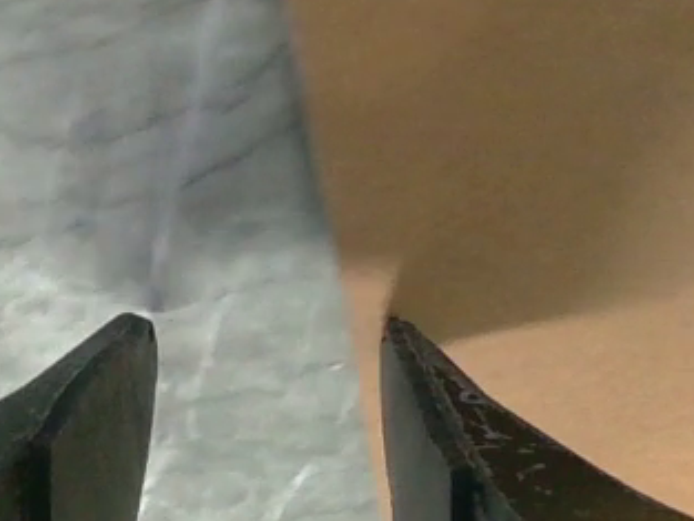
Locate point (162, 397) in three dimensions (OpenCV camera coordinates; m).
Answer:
(-0.033, 0.024, 0.170)

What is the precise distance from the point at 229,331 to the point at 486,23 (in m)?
0.07

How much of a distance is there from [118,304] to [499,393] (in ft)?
0.21

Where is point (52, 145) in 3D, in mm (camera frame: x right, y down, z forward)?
(-43, -17, 137)

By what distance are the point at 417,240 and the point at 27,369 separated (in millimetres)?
75

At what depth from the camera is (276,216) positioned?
0.14 metres

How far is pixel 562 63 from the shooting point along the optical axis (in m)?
0.12

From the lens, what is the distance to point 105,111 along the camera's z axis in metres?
0.13

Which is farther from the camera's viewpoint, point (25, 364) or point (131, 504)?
point (25, 364)

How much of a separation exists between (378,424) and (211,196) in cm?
5.6

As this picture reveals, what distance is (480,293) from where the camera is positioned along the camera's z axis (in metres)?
0.15

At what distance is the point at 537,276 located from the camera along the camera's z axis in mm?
146

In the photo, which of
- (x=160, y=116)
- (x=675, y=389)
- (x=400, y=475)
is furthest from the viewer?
(x=675, y=389)

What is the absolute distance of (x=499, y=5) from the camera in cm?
11.9

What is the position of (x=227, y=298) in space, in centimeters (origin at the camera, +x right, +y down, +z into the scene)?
(-1.9, 0.6, 15.4)

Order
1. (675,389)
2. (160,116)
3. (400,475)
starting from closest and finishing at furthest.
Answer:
(400,475) < (160,116) < (675,389)

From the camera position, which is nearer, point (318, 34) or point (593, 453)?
point (318, 34)

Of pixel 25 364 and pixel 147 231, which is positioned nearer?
pixel 147 231

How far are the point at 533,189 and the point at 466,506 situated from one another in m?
0.06

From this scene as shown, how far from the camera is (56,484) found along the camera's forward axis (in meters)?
0.09

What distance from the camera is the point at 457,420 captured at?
0.10m

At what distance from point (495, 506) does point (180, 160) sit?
7.7 centimetres

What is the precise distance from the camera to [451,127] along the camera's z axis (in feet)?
0.43
